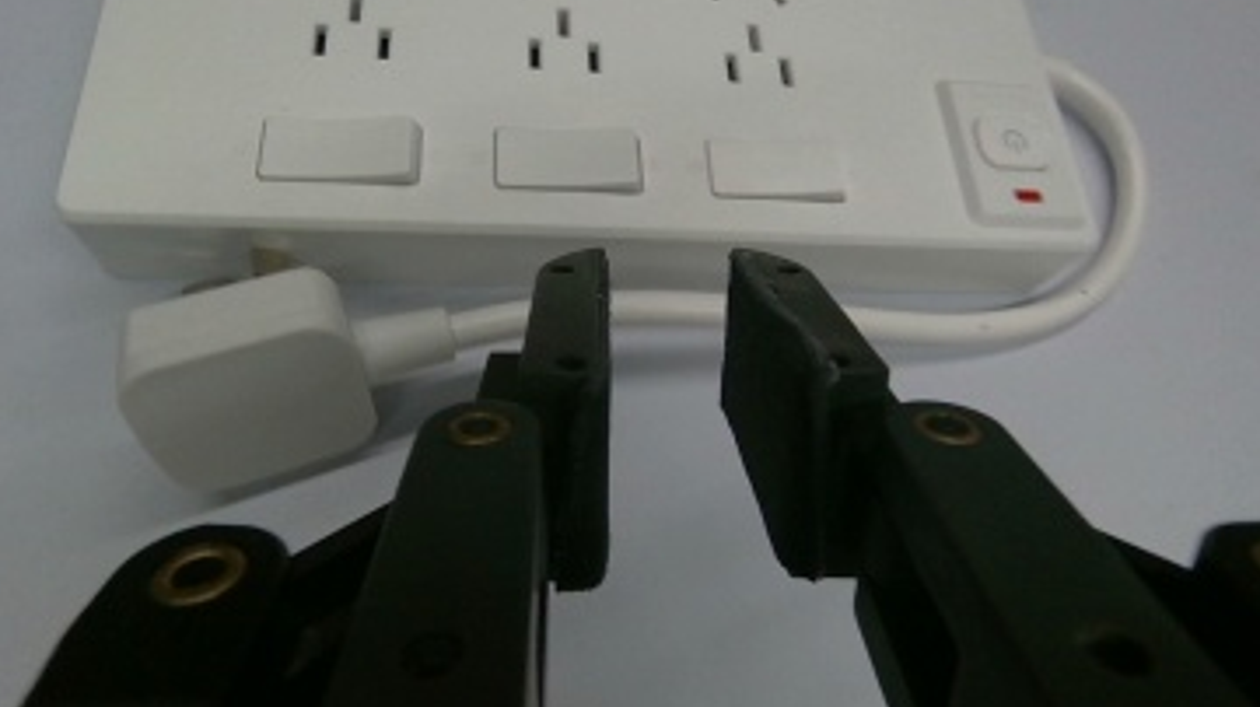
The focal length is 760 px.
[request] To get the power strip more centred, should the arm rotate the camera a bit left?
[reply] Yes.
[request] Does the switch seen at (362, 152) lie within pixel columns 0 to width / 2?
[reply] Yes.
